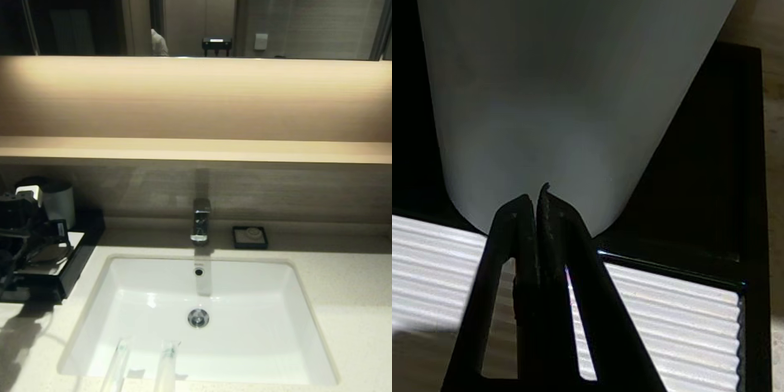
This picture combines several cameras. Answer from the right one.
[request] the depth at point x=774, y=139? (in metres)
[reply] 0.287
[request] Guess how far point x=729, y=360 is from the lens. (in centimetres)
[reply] 22.2
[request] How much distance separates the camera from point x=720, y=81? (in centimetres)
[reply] 28.3
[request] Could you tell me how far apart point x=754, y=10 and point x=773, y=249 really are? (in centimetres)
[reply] 10.9
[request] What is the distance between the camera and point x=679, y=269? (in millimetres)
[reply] 232
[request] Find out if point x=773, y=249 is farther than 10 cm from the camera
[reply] yes
